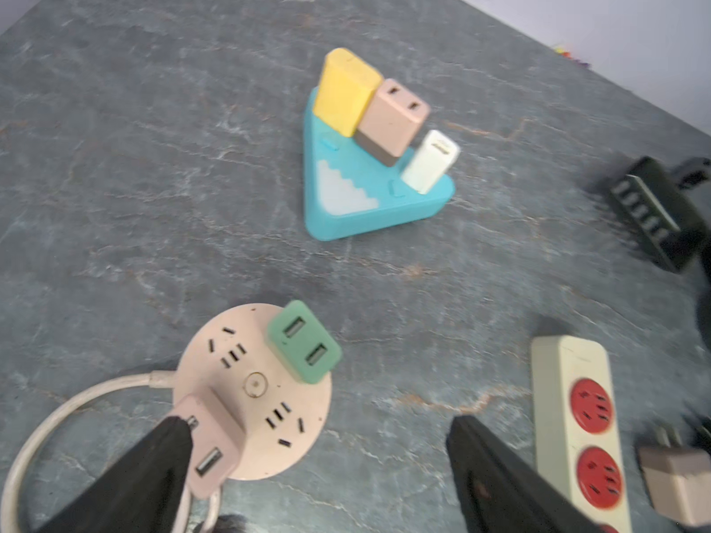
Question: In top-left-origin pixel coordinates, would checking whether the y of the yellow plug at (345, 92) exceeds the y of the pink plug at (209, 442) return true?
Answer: No

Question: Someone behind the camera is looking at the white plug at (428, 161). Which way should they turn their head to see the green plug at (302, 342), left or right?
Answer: Left

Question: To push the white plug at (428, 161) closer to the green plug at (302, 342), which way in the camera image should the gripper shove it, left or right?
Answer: Left

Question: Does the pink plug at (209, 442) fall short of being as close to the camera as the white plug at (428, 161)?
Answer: No

